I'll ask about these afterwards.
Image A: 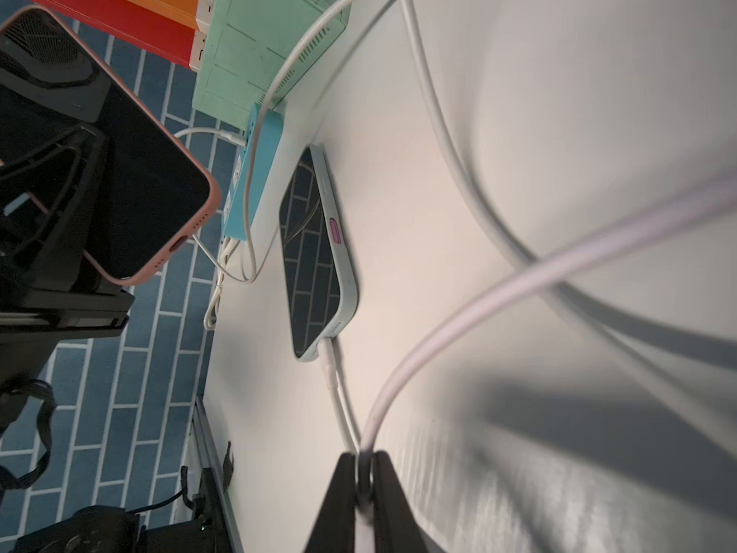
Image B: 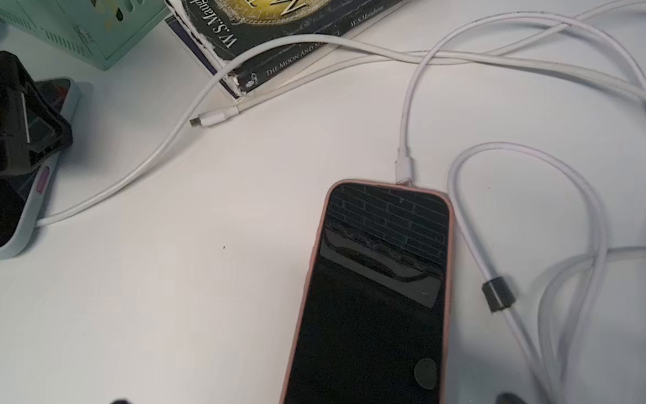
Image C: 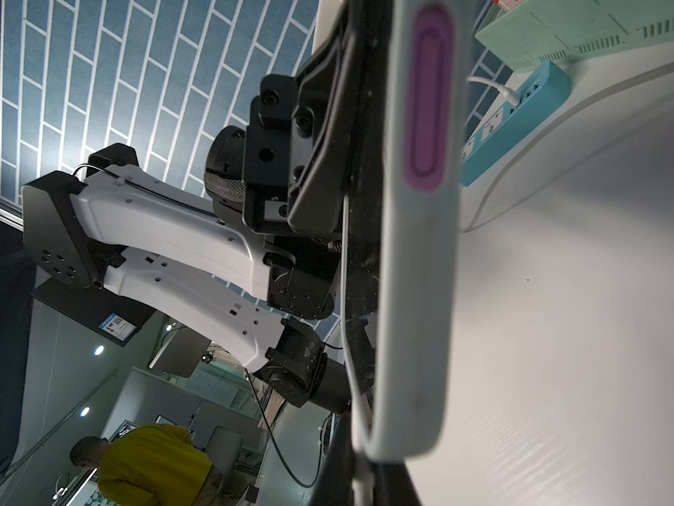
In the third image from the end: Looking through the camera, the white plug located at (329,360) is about 6.8 inches away.
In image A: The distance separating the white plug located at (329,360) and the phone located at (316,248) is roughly 2.6 inches.
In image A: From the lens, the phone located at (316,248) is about 7.9 inches away.
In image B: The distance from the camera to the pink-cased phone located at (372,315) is 7.6 inches.
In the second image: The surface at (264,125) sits 10.9 inches from the camera.
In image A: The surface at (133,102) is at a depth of 6.2 inches.
